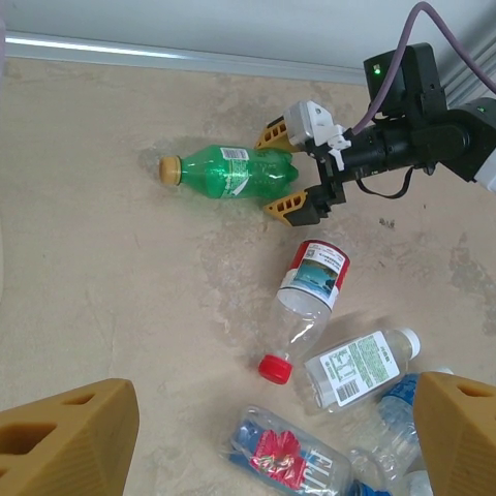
- To pick up the green bottle, how wide is it across, in centimeters? Reply in plain English.
- Best guess: 5.7 cm.
- how long is the green bottle actually, not in the image
Use centimeters. Reply in plain English.
- Looks like 16.7 cm.
- Tell me the distance from the camera to the blue label near [404, 388]. Use centimeters. Reply in plain English.
- I'd say 44.3 cm.
- Say the depth of the green bottle. Use centimeters. Reply in plain English.
- 44.0 cm.
- Distance between the blue label near [404, 388] and the green bottle near [218, 171] please
Use centimeters. Reply in plain English.
- It comes to 31.4 cm.
